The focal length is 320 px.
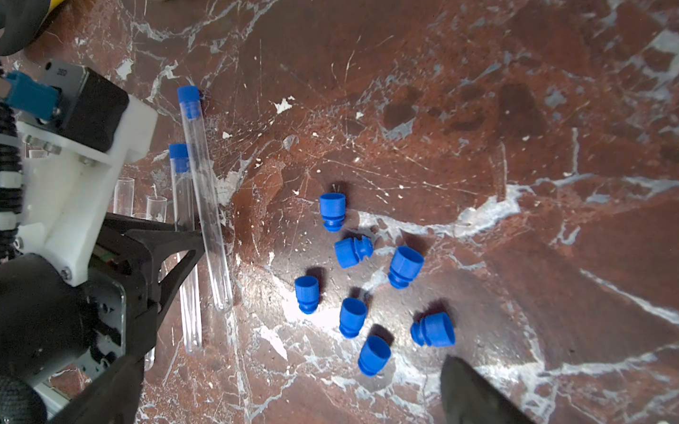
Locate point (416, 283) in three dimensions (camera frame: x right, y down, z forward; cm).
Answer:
(4.3, 3.9, 20.2)

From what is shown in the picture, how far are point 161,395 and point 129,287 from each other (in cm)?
20.5

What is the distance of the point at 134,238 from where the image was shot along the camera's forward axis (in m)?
0.172

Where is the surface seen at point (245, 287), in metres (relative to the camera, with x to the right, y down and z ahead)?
(-0.073, 0.053, 0.238)

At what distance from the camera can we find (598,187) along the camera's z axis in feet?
0.560

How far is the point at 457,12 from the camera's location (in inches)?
6.79

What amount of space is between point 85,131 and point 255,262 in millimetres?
136

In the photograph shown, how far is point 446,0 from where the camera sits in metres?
0.173

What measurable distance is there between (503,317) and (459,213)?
0.182ft

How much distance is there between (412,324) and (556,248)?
0.080 m

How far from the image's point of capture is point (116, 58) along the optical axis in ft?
0.791

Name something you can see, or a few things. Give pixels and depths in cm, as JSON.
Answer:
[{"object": "marble tabletop", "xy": [531, 49], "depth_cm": 16.7}]

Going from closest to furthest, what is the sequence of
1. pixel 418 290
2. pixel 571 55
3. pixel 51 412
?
pixel 571 55, pixel 418 290, pixel 51 412

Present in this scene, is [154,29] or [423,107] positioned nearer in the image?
[423,107]

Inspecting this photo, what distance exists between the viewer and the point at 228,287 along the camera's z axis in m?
0.241

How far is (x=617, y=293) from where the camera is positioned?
0.578ft

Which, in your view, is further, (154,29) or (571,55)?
(154,29)

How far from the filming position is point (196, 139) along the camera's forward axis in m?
0.223
